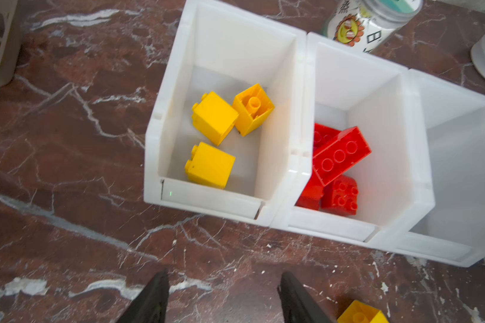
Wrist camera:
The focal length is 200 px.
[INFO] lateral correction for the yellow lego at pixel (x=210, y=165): left
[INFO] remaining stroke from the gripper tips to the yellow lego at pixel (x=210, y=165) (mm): 111
